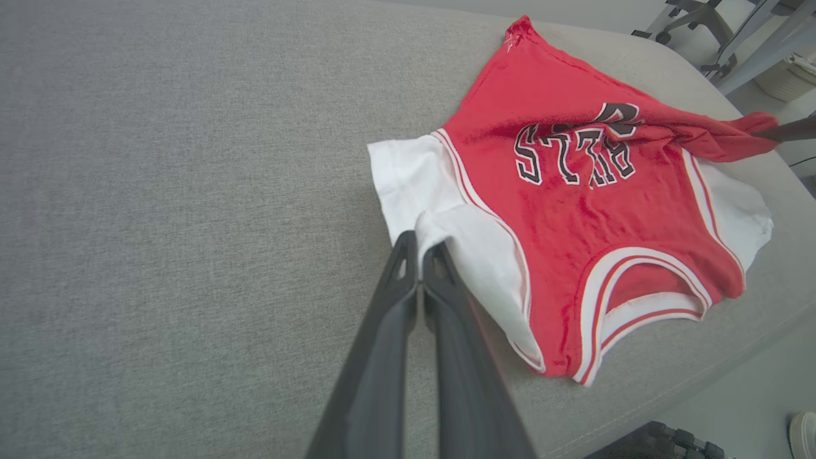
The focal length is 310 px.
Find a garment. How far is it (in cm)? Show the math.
Position in the image: (579, 201)
Edges: (476, 80), (717, 302)
Size in the image = √((717 - 476)² + (302 - 80)²) = 328 px
Actual size ≈ 28.6 cm
Distance = focal length · actual size / size in the image = 310 · 28.6 / 328 = 27.0 cm
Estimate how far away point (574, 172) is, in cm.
27.4
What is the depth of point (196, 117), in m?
0.210
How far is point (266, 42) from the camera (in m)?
0.266
